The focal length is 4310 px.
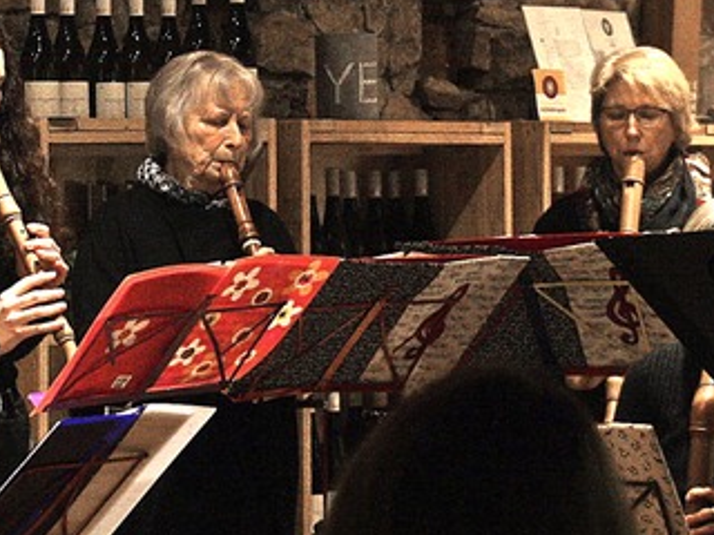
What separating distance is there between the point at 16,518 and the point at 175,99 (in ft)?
7.41

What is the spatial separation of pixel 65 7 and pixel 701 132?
1942mm

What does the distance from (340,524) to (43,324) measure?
3.65m

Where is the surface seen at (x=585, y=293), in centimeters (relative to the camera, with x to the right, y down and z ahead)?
(34, 4, 634)

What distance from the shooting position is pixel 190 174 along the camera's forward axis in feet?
25.0

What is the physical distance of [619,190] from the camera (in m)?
8.66

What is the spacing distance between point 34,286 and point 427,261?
784mm

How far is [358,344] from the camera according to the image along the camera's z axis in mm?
6251

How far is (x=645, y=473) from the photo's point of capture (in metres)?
5.47

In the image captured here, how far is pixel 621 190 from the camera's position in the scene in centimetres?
859

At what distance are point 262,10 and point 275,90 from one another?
0.64ft

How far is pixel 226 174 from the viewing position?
7568 mm

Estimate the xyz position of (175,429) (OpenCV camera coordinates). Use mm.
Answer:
(-238, 212, 5645)

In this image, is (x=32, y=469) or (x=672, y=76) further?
(x=672, y=76)

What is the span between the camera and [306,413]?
9.48 metres

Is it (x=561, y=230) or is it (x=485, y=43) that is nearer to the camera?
(x=561, y=230)

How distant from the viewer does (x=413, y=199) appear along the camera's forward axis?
33.9 ft

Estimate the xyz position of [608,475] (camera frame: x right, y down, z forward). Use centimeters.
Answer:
(17, 14, 290)

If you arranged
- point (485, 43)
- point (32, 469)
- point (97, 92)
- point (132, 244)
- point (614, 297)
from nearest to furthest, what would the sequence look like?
point (32, 469) → point (614, 297) → point (132, 244) → point (97, 92) → point (485, 43)

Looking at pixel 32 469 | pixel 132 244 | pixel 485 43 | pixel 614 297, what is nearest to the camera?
pixel 32 469

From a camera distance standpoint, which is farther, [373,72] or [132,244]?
[373,72]

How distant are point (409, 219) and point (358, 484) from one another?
24.5ft

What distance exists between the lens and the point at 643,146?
8.64 meters
